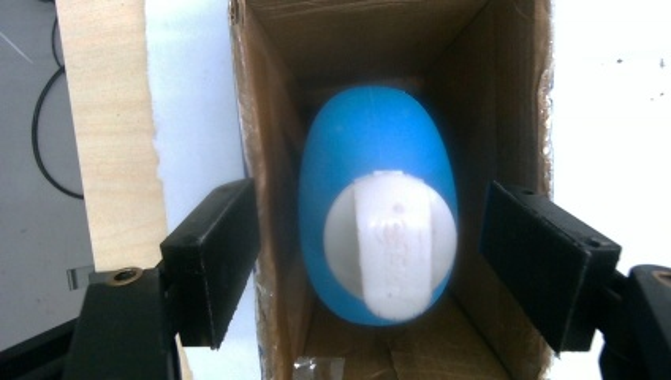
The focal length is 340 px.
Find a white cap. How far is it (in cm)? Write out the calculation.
Pixel: (390, 230)
Endpoints: (343, 191), (437, 286)
Size in the image = sqrt((437 - 343)^2 + (286 - 191)^2) = 134 px
Real size ≈ 3.1 cm
Distance = focal length * real size / size in the image = 340 * 3.1 / 134 = 7.9 cm
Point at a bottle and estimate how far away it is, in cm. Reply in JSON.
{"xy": [375, 186], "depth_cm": 8.1}
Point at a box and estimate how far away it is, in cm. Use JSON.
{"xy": [458, 51], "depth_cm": 16.9}
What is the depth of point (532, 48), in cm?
11.2
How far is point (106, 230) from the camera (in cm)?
30.8
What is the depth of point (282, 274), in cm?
13.2
